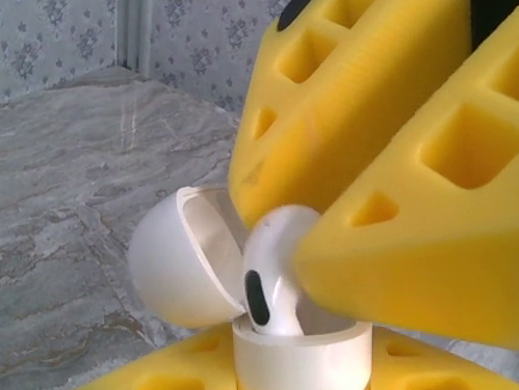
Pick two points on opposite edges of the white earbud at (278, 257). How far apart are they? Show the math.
Actual size ≈ 1.8 cm
Opposite edges: (268, 334), (285, 207)
Apparent size = √((285 - 268)² + (334 - 207)²) = 128 px
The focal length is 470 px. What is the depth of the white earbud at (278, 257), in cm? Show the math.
Distance = focal length × actual size / apparent size = 470 × 1.8 / 128 = 6.6 cm
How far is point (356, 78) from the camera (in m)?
0.079
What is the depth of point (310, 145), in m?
0.079
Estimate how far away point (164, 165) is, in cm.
57.5
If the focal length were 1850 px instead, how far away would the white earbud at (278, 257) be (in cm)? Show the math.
Distance = focal length × actual size / apparent size = 1850 × 1.8 / 128 = 26.0 cm
